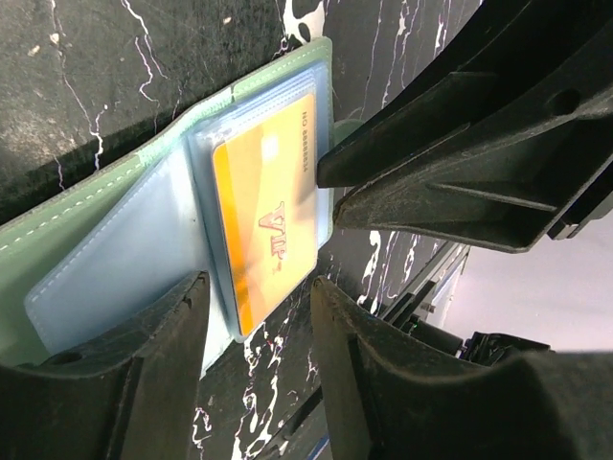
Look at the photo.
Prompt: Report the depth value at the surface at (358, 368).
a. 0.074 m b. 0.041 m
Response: a

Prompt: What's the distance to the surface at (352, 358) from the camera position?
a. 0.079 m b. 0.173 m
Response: a

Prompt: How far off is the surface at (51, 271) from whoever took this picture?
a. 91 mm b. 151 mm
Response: a

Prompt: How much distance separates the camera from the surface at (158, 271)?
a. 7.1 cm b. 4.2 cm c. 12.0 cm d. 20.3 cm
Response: c

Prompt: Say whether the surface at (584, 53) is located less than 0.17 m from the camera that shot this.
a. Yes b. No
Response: a

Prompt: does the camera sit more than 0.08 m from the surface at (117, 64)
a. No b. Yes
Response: b

